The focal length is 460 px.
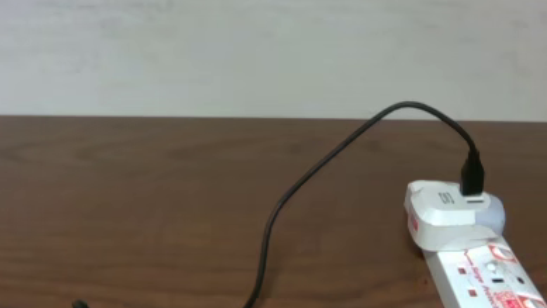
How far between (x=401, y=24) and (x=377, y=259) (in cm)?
32.9

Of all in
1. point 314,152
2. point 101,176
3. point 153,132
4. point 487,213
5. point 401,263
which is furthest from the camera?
point 153,132

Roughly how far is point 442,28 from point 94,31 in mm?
428

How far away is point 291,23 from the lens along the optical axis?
1.884 feet

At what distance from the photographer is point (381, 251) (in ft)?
1.234

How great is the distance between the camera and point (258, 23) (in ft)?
1.890

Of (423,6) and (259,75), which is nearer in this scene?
(423,6)

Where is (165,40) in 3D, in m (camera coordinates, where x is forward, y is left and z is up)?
(0.590, 0.131, 0.139)

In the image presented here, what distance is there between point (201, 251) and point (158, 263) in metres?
0.036

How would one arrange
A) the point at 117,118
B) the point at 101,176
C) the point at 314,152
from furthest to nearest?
the point at 117,118 → the point at 314,152 → the point at 101,176

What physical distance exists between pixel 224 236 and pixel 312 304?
11.0cm

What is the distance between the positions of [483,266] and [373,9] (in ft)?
1.177

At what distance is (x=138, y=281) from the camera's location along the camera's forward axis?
354mm

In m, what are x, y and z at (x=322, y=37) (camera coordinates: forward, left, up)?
(0.581, -0.063, 0.145)

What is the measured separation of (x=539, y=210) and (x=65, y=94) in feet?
1.911

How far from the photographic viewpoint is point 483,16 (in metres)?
0.558

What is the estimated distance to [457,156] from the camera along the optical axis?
1.708ft

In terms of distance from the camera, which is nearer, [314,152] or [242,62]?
[314,152]

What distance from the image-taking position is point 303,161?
1.715 ft

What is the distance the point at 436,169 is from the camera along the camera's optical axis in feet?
1.623

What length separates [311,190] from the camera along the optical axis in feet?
1.529

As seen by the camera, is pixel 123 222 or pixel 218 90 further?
pixel 218 90

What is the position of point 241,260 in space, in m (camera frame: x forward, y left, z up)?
(0.372, 0.026, -0.088)
